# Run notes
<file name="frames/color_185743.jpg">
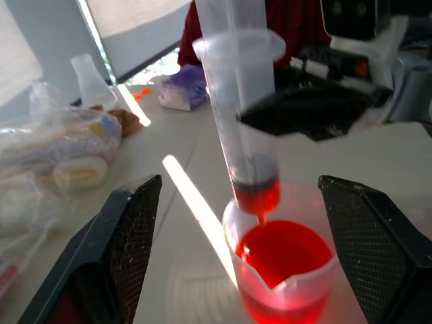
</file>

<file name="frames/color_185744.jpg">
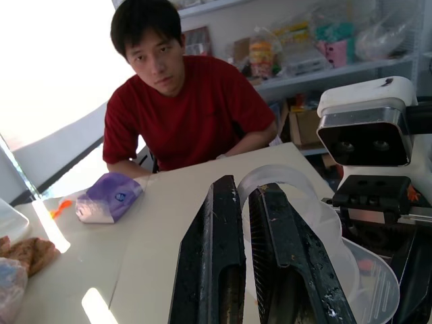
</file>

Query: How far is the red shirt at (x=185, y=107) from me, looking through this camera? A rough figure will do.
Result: around 0.89 meters
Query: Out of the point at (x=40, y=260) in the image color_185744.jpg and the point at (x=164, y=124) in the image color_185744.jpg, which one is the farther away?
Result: the point at (x=164, y=124) in the image color_185744.jpg
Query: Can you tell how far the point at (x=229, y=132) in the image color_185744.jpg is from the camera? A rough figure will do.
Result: around 0.95 meters
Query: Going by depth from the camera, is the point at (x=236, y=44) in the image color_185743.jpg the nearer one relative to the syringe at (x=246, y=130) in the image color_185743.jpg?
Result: yes
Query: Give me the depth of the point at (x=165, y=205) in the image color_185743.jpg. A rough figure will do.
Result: around 0.39 meters
